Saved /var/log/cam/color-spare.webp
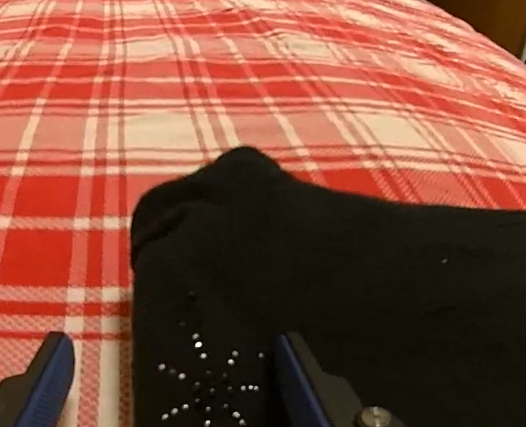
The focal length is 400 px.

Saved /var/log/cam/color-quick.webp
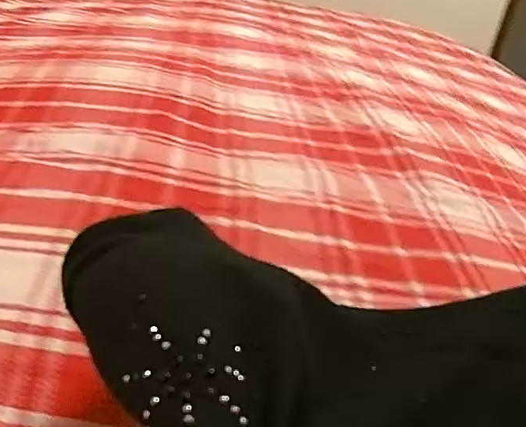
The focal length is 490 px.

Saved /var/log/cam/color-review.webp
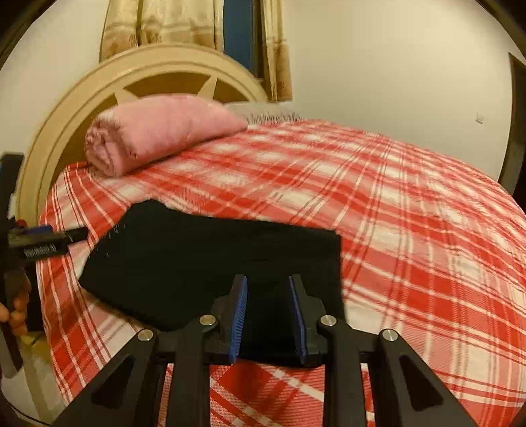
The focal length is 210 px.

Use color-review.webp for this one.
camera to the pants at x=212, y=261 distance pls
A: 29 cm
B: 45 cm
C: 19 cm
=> C: 19 cm
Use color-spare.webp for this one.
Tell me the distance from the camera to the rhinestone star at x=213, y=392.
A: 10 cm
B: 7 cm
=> A: 10 cm
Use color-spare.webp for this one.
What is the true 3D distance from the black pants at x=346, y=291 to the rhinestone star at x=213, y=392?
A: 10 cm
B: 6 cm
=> B: 6 cm
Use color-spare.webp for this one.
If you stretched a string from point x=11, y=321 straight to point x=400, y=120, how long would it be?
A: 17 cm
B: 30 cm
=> B: 30 cm
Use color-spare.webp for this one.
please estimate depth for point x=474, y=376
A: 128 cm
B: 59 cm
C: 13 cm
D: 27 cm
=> C: 13 cm
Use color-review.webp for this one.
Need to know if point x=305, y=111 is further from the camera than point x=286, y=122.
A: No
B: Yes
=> B: Yes
